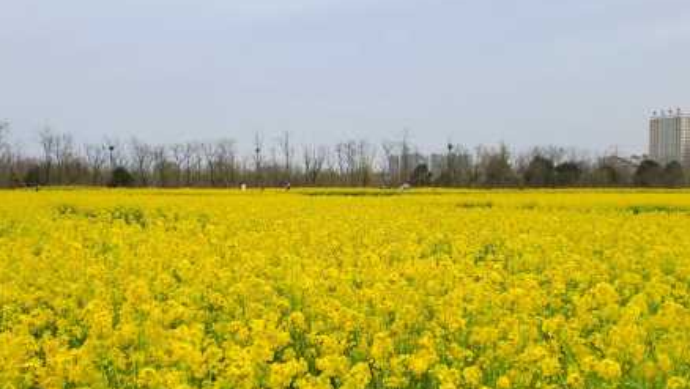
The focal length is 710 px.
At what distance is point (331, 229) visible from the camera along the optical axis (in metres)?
13.6

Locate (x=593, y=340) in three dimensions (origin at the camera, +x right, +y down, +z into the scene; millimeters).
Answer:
(1794, 1063, 5156)

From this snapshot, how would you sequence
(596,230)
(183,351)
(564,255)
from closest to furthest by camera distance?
1. (183,351)
2. (564,255)
3. (596,230)

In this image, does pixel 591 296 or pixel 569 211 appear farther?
pixel 569 211

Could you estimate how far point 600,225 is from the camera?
1471cm

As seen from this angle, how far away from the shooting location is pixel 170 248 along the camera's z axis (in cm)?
991

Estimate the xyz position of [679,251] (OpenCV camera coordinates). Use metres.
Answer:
(4.68, 0.80, 10.05)

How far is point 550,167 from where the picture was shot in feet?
207

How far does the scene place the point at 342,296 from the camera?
6410 mm

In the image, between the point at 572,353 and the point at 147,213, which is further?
the point at 147,213

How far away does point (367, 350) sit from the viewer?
16.2 ft

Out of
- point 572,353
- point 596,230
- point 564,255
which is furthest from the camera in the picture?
point 596,230

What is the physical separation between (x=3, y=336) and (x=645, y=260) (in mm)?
7767

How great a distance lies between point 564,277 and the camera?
25.8 ft

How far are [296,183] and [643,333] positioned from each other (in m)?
68.5

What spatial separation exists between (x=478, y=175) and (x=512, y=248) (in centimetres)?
5756

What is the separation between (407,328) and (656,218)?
13233 millimetres

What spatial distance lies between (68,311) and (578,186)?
5905 cm

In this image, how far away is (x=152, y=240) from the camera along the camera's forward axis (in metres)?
11.1

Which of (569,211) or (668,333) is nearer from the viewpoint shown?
(668,333)

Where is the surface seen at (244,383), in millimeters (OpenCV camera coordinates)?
(-536, 1012, 3749)

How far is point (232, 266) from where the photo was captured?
8.15 metres

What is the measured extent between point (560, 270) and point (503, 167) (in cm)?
5864
